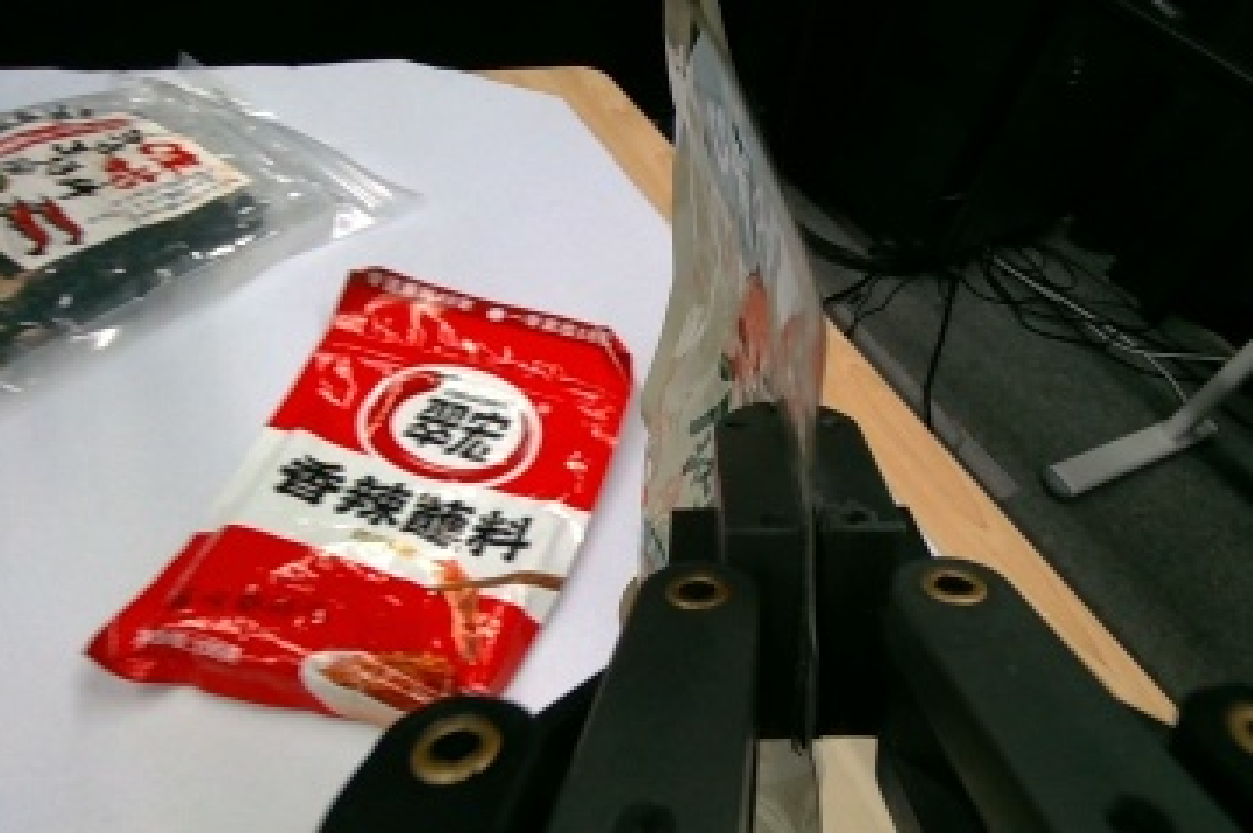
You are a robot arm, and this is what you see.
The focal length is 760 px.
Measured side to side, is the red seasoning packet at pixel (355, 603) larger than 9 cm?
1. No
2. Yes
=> 2.
